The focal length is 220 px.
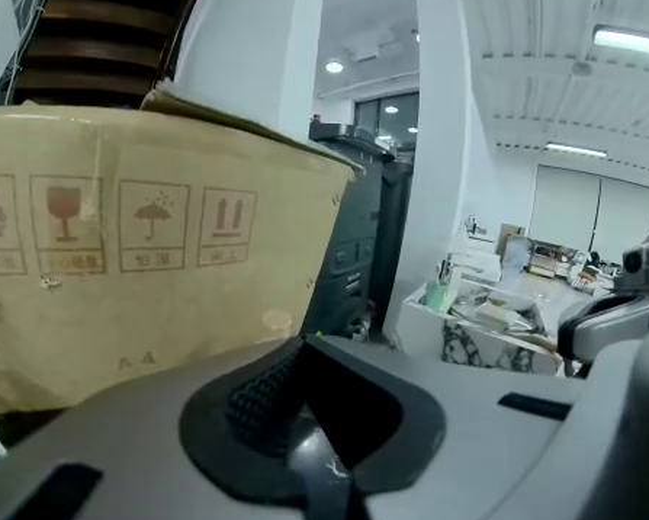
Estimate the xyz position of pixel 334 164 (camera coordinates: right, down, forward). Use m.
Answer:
(0.014, -0.111, 0.242)

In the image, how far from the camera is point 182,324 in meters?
0.187

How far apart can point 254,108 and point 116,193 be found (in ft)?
1.668

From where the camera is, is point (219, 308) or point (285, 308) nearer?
point (219, 308)

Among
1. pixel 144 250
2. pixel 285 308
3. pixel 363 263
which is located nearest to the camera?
pixel 144 250

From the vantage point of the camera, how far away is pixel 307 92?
0.439m

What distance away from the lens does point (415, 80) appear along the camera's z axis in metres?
4.279

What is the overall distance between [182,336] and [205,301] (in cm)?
4.7

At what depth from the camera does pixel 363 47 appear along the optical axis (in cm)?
410.8

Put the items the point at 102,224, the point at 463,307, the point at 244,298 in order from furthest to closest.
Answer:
the point at 463,307 > the point at 244,298 > the point at 102,224

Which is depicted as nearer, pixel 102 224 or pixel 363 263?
pixel 102 224

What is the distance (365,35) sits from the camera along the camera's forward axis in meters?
3.652

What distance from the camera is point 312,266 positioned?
0.305 metres

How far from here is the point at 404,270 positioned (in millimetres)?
1170

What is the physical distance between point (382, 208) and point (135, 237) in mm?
1323

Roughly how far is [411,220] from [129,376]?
118.4cm

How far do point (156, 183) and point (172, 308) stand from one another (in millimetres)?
114

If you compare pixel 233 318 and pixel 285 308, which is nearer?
pixel 233 318

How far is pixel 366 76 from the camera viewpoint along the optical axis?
480.3 cm

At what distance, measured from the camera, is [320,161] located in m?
0.224

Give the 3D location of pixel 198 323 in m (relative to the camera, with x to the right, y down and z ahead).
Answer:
(-0.127, 0.068, 0.200)

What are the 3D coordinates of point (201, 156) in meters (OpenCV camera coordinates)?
(-0.091, -0.077, 0.136)

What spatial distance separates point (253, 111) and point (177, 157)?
1.573 ft
